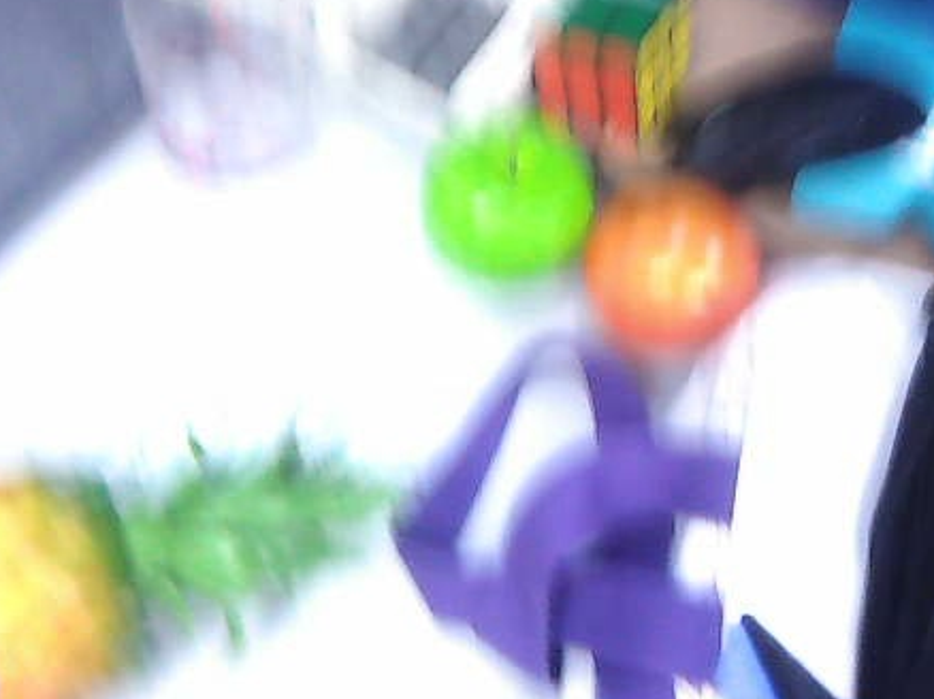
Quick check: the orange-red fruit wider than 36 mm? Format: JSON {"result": true}
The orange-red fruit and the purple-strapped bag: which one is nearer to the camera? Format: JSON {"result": "purple-strapped bag"}
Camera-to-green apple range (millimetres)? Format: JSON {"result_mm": 415}
